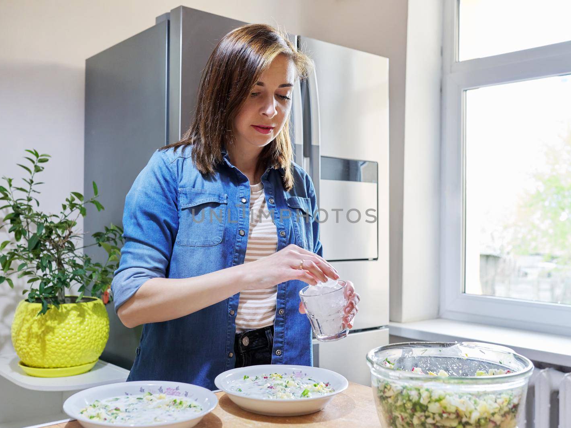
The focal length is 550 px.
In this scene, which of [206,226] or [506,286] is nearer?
[206,226]

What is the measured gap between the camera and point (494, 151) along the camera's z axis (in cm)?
246

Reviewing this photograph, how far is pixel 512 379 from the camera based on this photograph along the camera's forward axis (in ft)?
2.28

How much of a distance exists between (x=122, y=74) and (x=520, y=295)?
1821mm

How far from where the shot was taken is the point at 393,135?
8.28ft

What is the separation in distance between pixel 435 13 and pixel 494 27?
0.29m

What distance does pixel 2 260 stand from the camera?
1598 millimetres

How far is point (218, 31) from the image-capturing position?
5.53ft

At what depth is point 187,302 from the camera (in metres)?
1.04

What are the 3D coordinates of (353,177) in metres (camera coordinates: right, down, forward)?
(0.26, -0.14, 2.11)

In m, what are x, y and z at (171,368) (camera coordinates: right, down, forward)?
(-0.25, 0.34, 1.21)

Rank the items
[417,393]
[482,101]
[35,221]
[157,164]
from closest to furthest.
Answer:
[417,393], [157,164], [35,221], [482,101]

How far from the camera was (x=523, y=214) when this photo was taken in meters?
2.35

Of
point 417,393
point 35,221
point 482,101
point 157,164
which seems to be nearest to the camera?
point 417,393

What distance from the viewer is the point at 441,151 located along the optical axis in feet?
8.68

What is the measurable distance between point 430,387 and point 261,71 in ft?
2.53

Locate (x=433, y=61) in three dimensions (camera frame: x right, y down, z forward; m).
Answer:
(0.71, -0.73, 2.60)

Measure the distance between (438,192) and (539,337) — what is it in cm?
82

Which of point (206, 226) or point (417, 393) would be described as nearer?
point (417, 393)

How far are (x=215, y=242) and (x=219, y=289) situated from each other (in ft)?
0.65

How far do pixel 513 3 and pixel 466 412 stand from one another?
2.19 metres

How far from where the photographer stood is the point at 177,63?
159 cm

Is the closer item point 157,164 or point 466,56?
point 157,164
